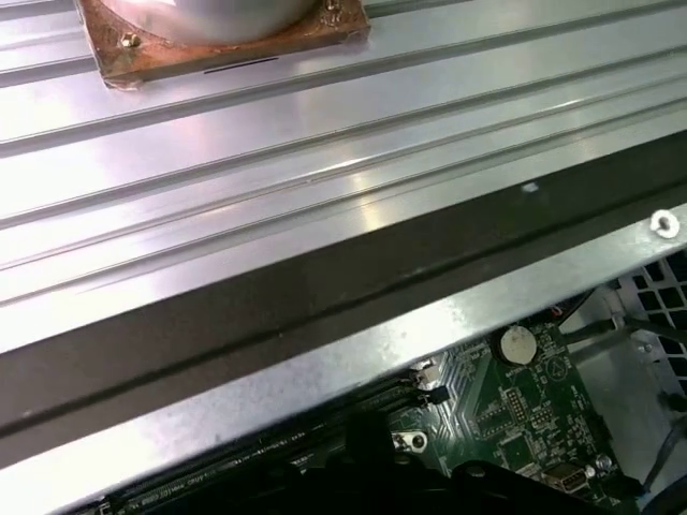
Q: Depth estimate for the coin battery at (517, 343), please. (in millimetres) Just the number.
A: 217
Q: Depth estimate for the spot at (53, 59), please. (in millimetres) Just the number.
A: 228
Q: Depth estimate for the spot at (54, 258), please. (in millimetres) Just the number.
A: 200
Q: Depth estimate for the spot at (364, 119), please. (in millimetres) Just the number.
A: 247
